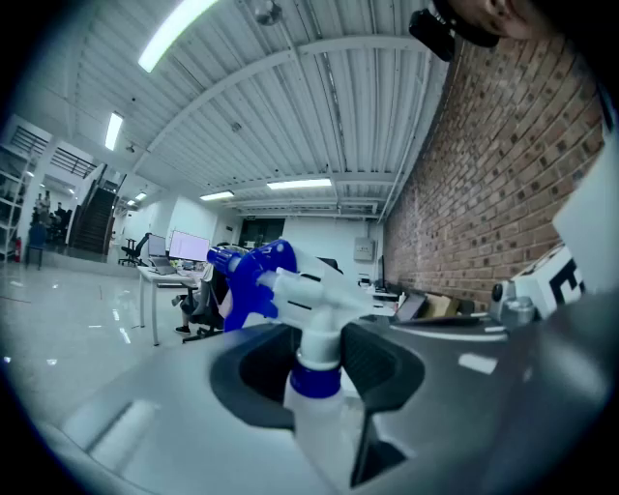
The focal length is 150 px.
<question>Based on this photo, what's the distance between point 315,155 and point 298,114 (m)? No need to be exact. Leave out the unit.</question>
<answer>0.7</answer>
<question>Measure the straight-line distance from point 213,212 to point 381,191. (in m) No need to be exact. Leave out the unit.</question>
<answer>4.0</answer>
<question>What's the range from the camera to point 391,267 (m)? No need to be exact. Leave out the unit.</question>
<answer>2.3</answer>
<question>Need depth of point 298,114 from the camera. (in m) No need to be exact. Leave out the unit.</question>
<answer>1.3</answer>
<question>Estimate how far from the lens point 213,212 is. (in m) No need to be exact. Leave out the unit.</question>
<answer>3.3</answer>
